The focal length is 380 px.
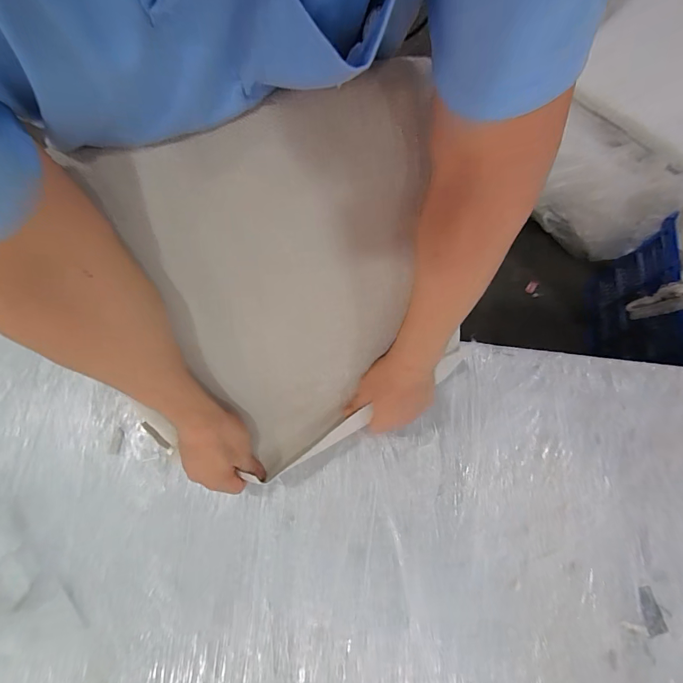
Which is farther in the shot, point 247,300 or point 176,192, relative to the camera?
point 247,300

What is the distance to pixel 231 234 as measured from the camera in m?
0.35

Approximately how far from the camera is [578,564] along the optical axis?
494 mm

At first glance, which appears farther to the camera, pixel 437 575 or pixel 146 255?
pixel 437 575

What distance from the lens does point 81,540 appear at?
52.3 cm

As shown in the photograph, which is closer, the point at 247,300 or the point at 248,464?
the point at 247,300

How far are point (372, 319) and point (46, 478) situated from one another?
1.726 feet

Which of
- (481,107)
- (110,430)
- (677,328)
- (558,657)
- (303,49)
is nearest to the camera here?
(303,49)

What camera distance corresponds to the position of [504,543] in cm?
50.6

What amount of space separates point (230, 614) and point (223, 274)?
43.5cm

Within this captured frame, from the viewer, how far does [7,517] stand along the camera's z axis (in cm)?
53.0

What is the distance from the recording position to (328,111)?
1.006 feet

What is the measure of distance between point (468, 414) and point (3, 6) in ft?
1.89

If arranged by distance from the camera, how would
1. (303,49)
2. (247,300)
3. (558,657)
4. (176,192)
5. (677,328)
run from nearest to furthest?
1. (303,49)
2. (176,192)
3. (247,300)
4. (558,657)
5. (677,328)

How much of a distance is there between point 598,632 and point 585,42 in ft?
2.02

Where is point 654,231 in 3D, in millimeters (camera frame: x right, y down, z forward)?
(806, -282, 978)

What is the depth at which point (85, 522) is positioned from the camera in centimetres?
53.2

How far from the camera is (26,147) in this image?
21.8cm

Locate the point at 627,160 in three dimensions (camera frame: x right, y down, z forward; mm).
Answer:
(794, -502, 1057)

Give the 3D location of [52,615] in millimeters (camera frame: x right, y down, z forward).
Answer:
(-374, 355, 493)

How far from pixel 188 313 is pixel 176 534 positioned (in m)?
0.33

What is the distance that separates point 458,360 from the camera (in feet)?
1.91

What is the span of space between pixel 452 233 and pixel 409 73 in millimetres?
132
